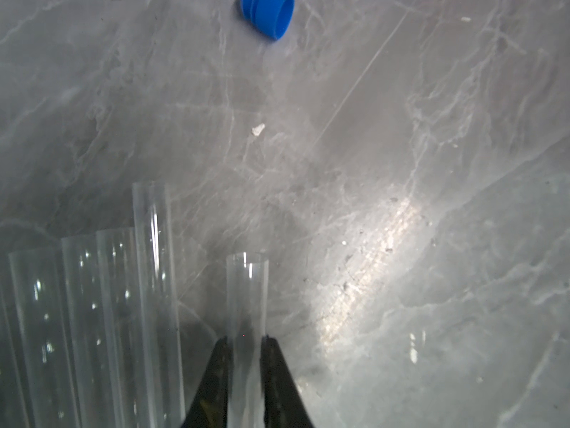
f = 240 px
What's the length of the vector from the spot at [262, 319] to the spot at [176, 227]? (Unit: centimeters) Answer: 5.5cm
Along the viewing direction, how far away is the spot at [202, 207]? (Unit: centimeters) Answer: 10.5cm
the camera and the spot at [176, 227] less than 20cm apart? Reply YES or NO. Answer: YES
What's the distance to the spot at [365, 400] from the camera position? (Unit: centimeters) Answer: 11.1cm
Report the depth value at the spot at [262, 319]. (Unit: centimeters) Answer: 10.8cm
Report the depth value at the spot at [247, 144]. (Unit: centimeters) Answer: 10.7cm
If you stretched a string from the spot at [202, 207] straight to the spot at [365, 400], how long would it be? (Unit: centimeters) Answer: 10.8cm
